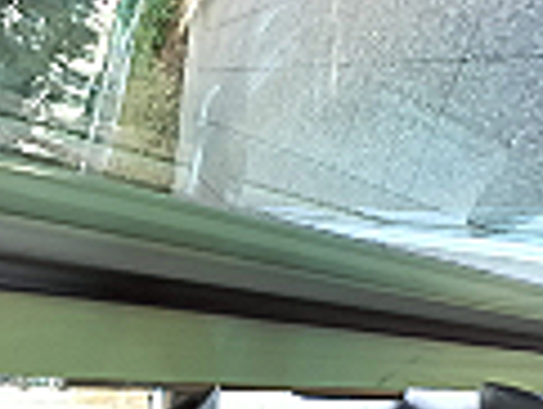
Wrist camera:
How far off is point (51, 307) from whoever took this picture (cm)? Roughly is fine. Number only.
15
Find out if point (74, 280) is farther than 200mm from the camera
No.
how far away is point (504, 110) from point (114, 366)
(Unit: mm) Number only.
1204
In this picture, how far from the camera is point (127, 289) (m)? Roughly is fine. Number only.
0.16
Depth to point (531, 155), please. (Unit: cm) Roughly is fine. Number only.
100
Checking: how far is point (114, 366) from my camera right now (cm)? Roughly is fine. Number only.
16
